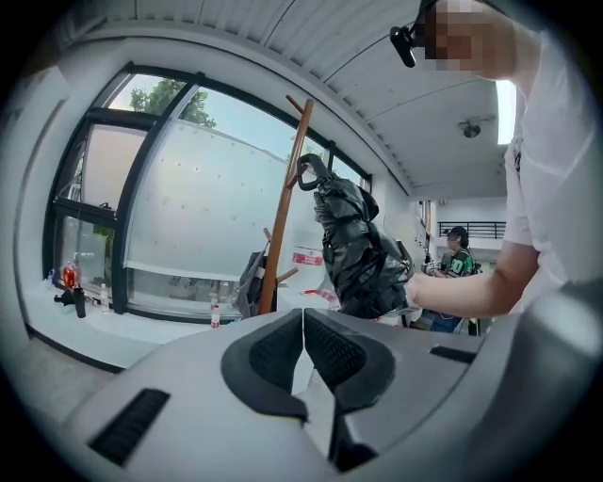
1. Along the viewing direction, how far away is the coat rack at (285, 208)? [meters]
About 0.408m
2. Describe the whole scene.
This is a wide fisheye view of a white room with big dark-framed windows on one side. A person in a white top reaches toward a shiny black item by a wooden rack, while someone else is further back in the room. The gripper's black jaws are in the foreground.
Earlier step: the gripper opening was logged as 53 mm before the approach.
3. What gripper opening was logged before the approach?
The gripper opening was logged as 53 mm.
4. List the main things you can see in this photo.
There are two people, a wooden rack with pegs, a shiny black item, large windows, some bottles on a ledge and a gripper with black jaws.
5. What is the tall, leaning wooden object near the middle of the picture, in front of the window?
A wooden coat rack
